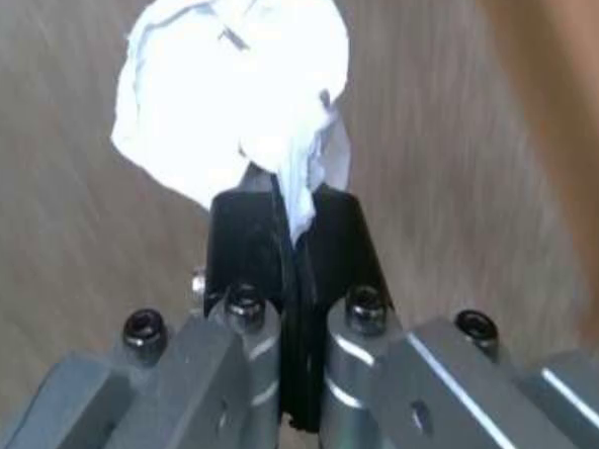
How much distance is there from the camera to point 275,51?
0.438ft

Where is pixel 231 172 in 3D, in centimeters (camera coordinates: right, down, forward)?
(-1.9, -1.1, 13.3)

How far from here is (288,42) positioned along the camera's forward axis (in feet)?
0.444

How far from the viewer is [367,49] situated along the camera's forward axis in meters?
0.343

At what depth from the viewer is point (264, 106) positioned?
129 millimetres

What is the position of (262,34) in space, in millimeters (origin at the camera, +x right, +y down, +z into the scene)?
(-11, -40, 134)

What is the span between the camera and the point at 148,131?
138 mm

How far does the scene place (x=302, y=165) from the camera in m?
0.129

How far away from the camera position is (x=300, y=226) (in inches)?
4.86

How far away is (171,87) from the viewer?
137mm

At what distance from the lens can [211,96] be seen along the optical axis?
0.133 meters

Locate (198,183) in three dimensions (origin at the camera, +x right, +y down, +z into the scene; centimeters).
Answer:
(-2.9, -0.9, 13.6)
